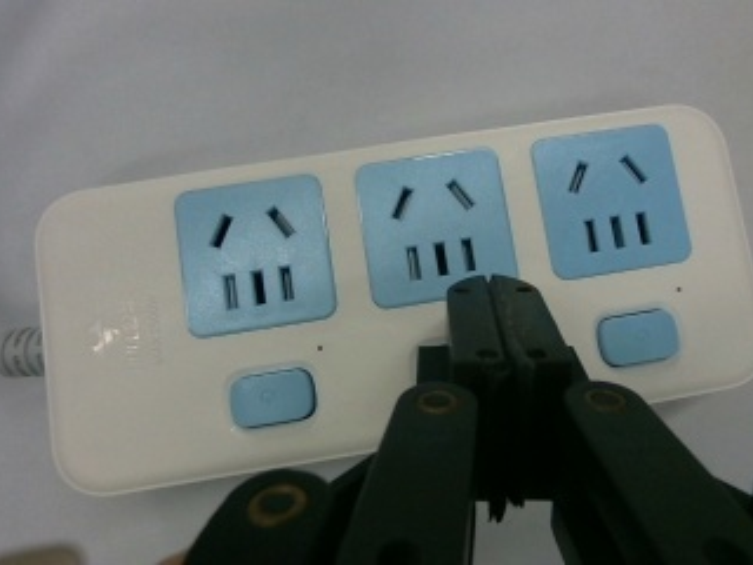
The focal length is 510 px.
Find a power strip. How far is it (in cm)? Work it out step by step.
Location: (243, 283)
Opposite edges: (45, 350), (744, 238)
Size in the image = √((744 - 45)² + (350 - 238)²) = 708 px
True size ≈ 16.9 cm
Depth = focal length × true size / size in the image = 510 × 16.9 / 708 = 12.2 cm
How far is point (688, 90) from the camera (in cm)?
16.1
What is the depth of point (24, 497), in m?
0.14
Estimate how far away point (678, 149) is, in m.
0.13
